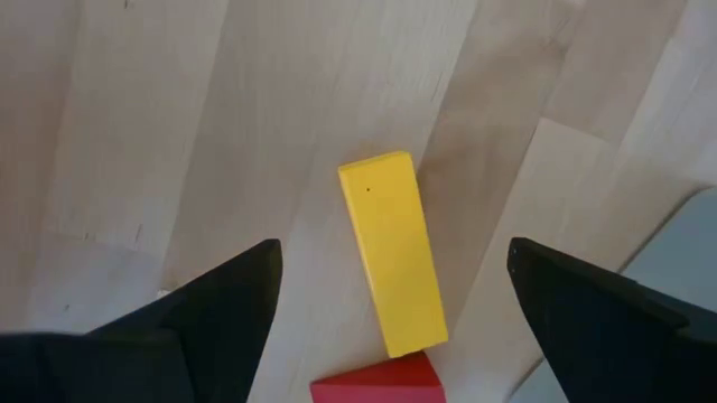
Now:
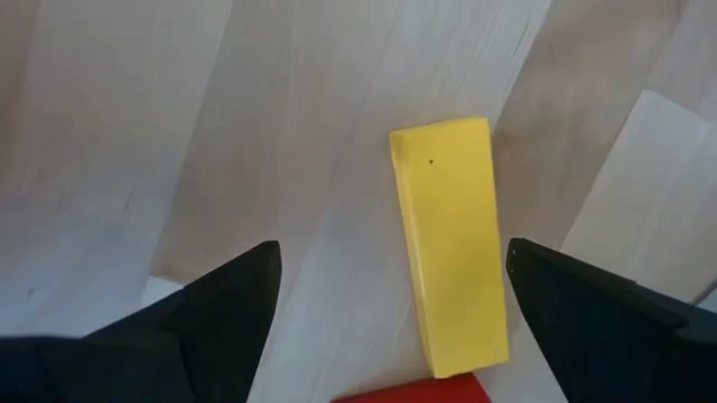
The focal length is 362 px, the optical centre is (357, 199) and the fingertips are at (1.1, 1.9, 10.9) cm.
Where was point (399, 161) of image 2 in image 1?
[345, 189]
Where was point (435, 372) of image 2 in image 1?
[389, 352]
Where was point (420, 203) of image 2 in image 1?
[363, 220]
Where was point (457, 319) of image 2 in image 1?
[402, 308]
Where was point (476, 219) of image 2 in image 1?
[409, 231]
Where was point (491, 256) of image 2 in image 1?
[424, 259]
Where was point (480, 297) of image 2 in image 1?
[419, 290]
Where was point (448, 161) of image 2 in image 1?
[381, 189]
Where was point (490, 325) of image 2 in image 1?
[429, 312]
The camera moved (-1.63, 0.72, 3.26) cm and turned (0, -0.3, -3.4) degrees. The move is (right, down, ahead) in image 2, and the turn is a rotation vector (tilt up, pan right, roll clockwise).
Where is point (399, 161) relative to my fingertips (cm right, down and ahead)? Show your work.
Match in image 1: (345, 189)
Lens distortion: small
Corrected for the turn = (345, 189) rotated by (0, 0.3, 3.4) degrees = (348, 188)
Disparity in x = 348 - 399 = -51 px
Pixels from centre = 348 - 357 = -9 px
Depth = (focal length · move right - pixels from centre · move ahead) / disparity = (362 · (-1.63) - (-9) · 3.26) / (-51) = (-590.06 - (-29.34)) / (-51) = -560.72 / (-51) = 11.0 cm
Right of the camera = (x - centre x) · depth / focal length = (399 - 357) · 11.0 / 362 = 1.3 cm
Down from the camera = (y - centre y) · depth / focal length = (161 - 199) · 11.0 / 362 = -1.2 cm
Offset = (right, down, depth) - fingertips = (1.3, -1.2, 11.0) - (1.1, 1.9, 10.9) = (0.2, -3.1, 0.1) cm
Would closing now pinch that exact spot? no
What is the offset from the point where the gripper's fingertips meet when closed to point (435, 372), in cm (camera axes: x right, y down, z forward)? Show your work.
Match in image 1: (389, 352)
Lens distortion: small
Corrected for the turn = (389, 352) rotated by (0, 0.3, 3.4) degrees = (382, 354)
Disparity in x = 382 - 435 = -53 px
Pixels from centre = 382 - 357 = 25 px
Depth = (focal length · move right - pixels from centre · move ahead) / disparity = (362 · (-1.63) - 25 · 3.26) / (-53) = (-590.06 - 81.5) / (-53) = -671.56 / (-53) = 12.7 cm
Right of the camera = (x - centre x) · depth / focal length = (435 - 357) · 12.7 / 362 = 2.7 cm
Down from the camera = (y - centre y) · depth / focal length = (372 - 199) · 12.7 / 362 = 6.1 cm
Offset = (right, down, depth) - fingertips = (2.7, 6.1, 12.7) - (1.1, 1.9, 10.9) = (1.6, 4.2, 1.8) cm
Would closing now pinch that exact spot? no
